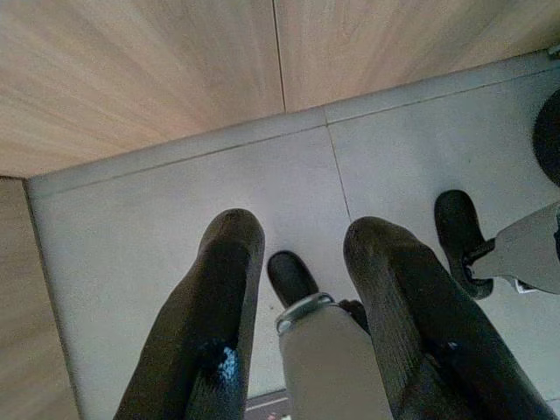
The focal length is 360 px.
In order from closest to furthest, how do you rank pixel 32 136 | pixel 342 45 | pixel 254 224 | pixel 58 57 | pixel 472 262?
pixel 254 224 → pixel 58 57 → pixel 342 45 → pixel 32 136 → pixel 472 262

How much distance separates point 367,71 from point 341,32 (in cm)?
15.8

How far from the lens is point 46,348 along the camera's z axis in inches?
24.27

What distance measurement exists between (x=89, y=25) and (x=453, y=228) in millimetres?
616

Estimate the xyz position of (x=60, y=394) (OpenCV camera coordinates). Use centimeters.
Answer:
(-39.2, 32.6, 62.6)

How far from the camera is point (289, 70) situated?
0.45 meters

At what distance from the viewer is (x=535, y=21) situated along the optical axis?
18.96 inches

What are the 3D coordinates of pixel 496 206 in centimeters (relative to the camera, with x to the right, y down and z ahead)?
(40.2, -0.8, 65.0)

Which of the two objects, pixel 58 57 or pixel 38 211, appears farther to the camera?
pixel 38 211

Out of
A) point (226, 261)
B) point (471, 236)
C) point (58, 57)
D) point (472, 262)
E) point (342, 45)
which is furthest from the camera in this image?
point (471, 236)

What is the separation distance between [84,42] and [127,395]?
313mm

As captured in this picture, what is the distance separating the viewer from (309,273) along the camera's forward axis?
66.3cm

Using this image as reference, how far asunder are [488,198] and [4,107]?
0.74 m

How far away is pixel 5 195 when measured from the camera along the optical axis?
0.59 m

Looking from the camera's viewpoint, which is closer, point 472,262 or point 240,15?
point 240,15

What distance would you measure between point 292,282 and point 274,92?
33.4cm

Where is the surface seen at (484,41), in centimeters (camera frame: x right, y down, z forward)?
(29.9, -25.0, 51.1)

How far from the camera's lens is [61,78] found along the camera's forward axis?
0.33 m

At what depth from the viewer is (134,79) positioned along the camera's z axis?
0.37 m

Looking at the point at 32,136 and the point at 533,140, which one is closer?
the point at 32,136

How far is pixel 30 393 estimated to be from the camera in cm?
56.4

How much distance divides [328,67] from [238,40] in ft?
0.53

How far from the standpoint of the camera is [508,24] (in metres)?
0.47
